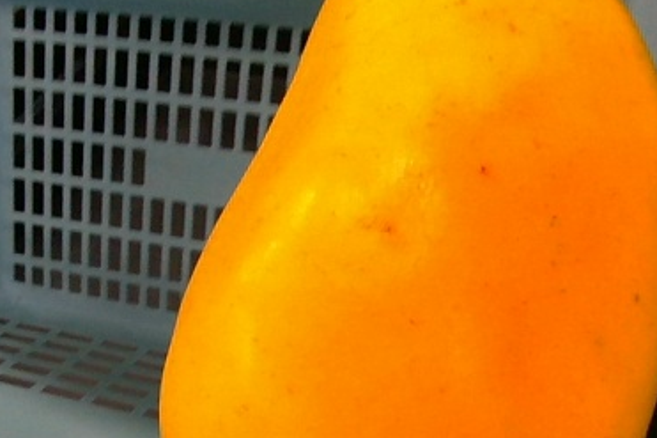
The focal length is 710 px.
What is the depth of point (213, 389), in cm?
7.0
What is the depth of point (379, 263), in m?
0.066
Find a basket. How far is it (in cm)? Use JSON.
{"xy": [16, 71], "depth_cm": 41.5}
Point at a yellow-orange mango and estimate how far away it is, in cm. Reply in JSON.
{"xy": [415, 369], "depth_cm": 6.6}
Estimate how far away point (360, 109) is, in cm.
7.0
